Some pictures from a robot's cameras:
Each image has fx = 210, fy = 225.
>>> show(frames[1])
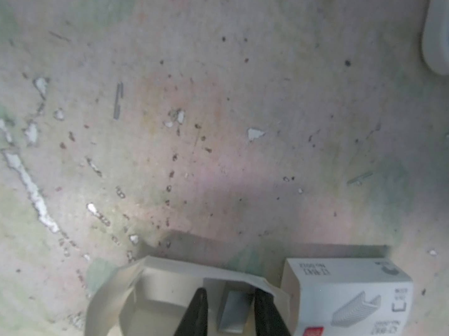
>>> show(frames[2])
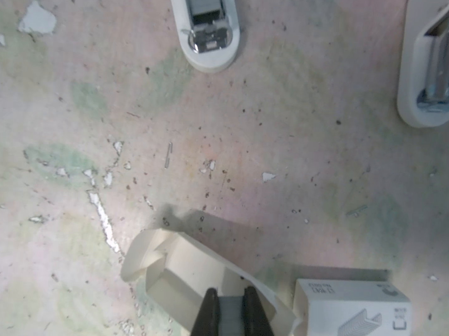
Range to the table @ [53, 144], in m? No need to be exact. 0.11 m.
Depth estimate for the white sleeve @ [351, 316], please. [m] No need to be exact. 0.10 m.
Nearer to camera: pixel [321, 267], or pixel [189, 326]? Pixel [189, 326].
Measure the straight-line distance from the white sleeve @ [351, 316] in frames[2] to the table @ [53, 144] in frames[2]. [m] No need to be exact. 0.16 m.
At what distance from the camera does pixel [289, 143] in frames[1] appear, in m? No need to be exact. 0.09 m.
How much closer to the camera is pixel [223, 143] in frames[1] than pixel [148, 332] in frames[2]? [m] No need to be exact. 0.03 m.
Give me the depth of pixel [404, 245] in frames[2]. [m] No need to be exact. 0.11 m.
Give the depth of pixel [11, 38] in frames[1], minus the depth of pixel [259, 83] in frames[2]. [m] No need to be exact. -0.04 m.
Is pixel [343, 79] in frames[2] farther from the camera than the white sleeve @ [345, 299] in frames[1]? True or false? True.
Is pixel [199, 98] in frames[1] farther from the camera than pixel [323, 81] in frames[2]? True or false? False.
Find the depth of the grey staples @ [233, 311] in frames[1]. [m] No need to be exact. 0.09 m.
